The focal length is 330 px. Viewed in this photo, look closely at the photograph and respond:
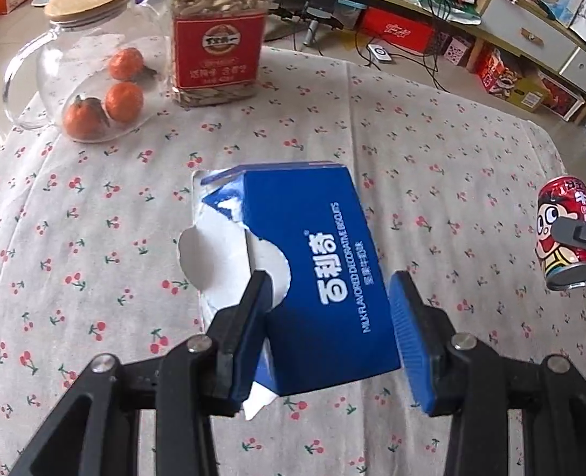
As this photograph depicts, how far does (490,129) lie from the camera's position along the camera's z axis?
383 millimetres

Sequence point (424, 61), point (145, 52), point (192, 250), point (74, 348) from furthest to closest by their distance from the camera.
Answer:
point (424, 61)
point (145, 52)
point (74, 348)
point (192, 250)

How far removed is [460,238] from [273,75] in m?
0.265

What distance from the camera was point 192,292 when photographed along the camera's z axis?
0.733 ft

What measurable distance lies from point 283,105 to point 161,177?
14.6 cm

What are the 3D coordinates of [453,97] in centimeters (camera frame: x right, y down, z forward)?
(22.4, -19.5, 39.6)

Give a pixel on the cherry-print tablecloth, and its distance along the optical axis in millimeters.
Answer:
[74, 236], 222 millimeters

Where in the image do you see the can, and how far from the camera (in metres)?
(556,200), 0.193 metres

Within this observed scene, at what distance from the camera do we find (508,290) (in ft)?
0.892

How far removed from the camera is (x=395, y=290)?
0.355 ft

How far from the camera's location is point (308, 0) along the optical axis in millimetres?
889

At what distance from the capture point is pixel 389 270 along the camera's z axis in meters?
0.261

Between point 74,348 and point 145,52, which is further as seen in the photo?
point 145,52

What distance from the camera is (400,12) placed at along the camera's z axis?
954 millimetres

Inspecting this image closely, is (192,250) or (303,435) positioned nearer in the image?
(192,250)

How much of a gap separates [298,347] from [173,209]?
179mm

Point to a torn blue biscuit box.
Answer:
(322, 268)

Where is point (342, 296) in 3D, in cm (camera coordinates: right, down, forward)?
(1.7, 2.1, 11.7)

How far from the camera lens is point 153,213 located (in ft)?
0.801

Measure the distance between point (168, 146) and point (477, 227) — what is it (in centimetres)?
30.9
